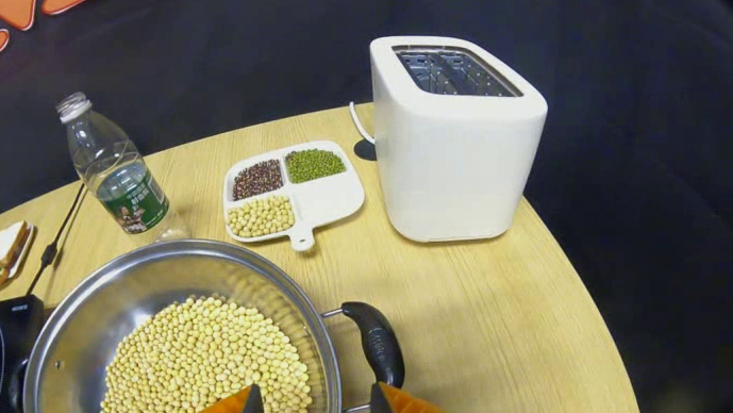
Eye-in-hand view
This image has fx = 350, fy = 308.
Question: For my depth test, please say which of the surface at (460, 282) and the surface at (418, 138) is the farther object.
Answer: the surface at (460, 282)

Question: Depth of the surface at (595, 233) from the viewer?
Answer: 25.5 in

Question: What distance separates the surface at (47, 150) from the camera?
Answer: 18.3 in

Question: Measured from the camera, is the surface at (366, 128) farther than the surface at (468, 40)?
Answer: nope

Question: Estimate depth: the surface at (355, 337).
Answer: 9.8 in

